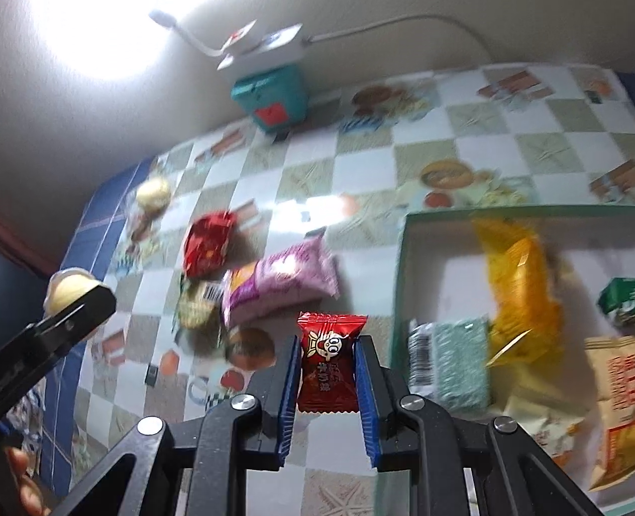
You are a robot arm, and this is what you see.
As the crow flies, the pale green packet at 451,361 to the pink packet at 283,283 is 0.132 meters.
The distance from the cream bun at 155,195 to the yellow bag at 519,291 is 0.454 meters.
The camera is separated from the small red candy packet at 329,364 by 0.106 meters.
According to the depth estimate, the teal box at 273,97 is 0.347 meters from the camera.
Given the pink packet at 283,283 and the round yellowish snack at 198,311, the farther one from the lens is the round yellowish snack.
